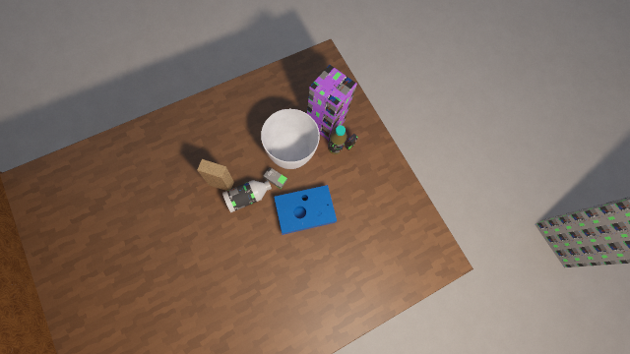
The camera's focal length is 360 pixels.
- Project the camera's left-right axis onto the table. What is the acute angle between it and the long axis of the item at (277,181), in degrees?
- 33 deg.
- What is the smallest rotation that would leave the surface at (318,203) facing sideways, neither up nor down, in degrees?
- 90 deg.
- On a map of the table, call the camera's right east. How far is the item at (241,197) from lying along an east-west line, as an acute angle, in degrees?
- 25 deg.
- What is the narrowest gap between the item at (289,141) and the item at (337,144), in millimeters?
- 42 mm.
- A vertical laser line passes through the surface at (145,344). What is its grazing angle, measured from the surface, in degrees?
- 90 deg.
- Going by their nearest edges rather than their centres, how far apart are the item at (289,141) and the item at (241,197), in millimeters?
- 60 mm.
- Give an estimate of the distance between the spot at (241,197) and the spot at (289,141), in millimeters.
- 271 mm.
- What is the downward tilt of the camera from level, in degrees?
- 73 deg.
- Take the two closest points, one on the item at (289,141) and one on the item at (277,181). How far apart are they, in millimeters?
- 19 mm.
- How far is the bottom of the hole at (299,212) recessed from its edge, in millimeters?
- 34 mm.
